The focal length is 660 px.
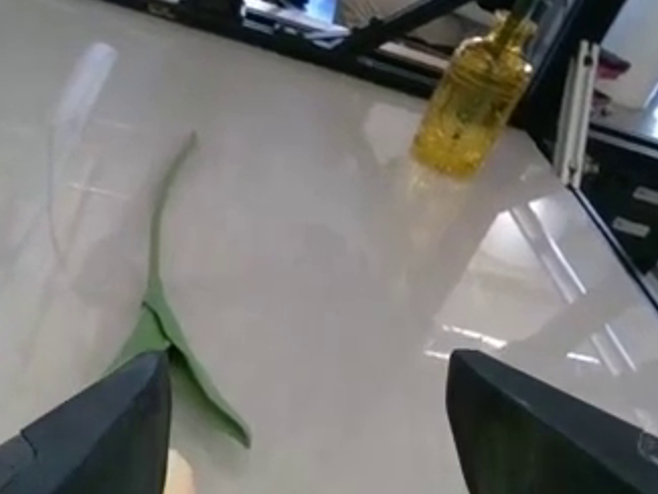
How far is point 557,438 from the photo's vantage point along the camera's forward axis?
0.253 ft

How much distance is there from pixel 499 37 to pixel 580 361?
0.868 ft

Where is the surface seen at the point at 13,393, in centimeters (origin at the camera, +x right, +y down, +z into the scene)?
(-12.8, 5.9, 24.9)

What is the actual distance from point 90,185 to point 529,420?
0.349 meters

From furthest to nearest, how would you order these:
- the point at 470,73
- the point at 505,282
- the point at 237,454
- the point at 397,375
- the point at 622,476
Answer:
1. the point at 470,73
2. the point at 505,282
3. the point at 397,375
4. the point at 237,454
5. the point at 622,476

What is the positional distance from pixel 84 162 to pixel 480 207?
1.051 feet

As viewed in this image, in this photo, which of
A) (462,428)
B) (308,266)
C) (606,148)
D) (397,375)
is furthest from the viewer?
(606,148)

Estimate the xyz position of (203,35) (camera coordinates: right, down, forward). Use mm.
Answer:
(-129, -215, 661)

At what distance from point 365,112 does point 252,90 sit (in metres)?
0.116

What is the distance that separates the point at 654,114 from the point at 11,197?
4079 mm

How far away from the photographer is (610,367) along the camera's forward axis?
0.432m

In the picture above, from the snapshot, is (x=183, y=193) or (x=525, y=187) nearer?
(x=183, y=193)

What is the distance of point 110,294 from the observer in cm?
31.6

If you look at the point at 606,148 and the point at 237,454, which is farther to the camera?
the point at 606,148

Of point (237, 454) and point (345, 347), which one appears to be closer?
point (237, 454)

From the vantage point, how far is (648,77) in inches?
153.73

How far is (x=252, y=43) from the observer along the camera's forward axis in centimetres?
68.0

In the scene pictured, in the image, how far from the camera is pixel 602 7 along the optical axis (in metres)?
0.684

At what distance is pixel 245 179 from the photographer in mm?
458

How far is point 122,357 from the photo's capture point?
0.282 metres

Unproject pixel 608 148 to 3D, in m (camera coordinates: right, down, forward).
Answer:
(0.303, -0.107, 0.764)

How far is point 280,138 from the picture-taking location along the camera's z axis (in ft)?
1.737

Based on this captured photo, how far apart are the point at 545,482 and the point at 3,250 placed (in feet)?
0.985
